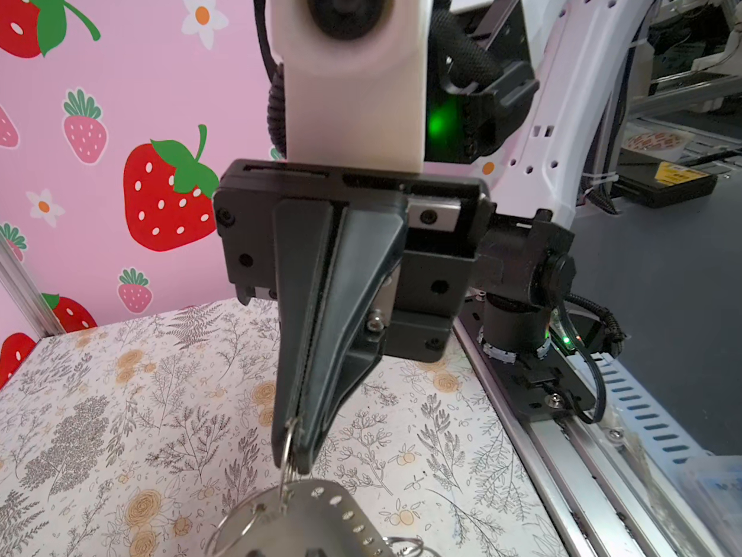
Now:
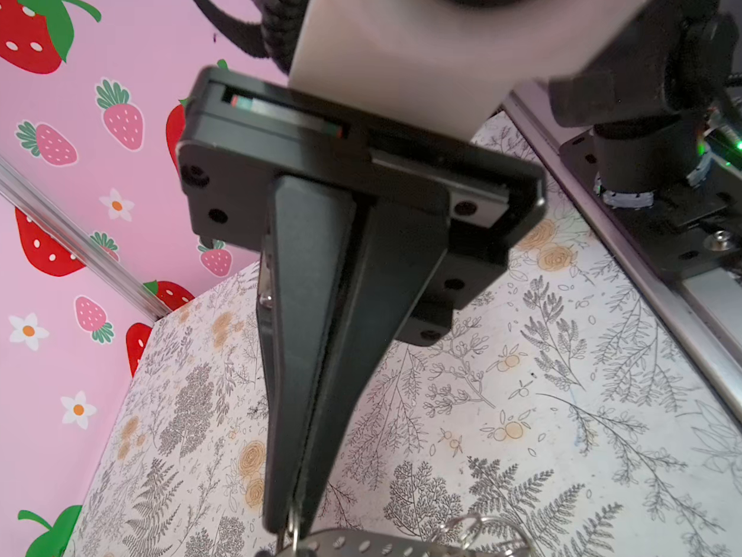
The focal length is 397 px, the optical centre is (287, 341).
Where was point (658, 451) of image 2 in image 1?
[510, 550]
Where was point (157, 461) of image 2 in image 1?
[16, 494]
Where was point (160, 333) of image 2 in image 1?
[47, 352]
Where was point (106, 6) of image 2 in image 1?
[109, 30]
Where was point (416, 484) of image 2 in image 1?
hidden
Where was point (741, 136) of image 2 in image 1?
[566, 333]
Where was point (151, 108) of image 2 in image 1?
[120, 134]
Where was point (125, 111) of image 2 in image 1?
[90, 125]
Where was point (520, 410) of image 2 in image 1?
[413, 501]
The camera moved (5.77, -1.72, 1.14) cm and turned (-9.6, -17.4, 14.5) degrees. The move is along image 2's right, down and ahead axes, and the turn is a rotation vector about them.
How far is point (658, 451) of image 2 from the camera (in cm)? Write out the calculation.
Same point in image 1: (510, 550)
Lens distortion: small, but non-square pixels can throw off triangulation
Estimated depth: about 23.8 cm
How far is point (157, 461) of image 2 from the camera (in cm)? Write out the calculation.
Same point in image 1: (16, 494)
Lens distortion: small, but non-square pixels can throw off triangulation
Estimated depth: about 55.4 cm
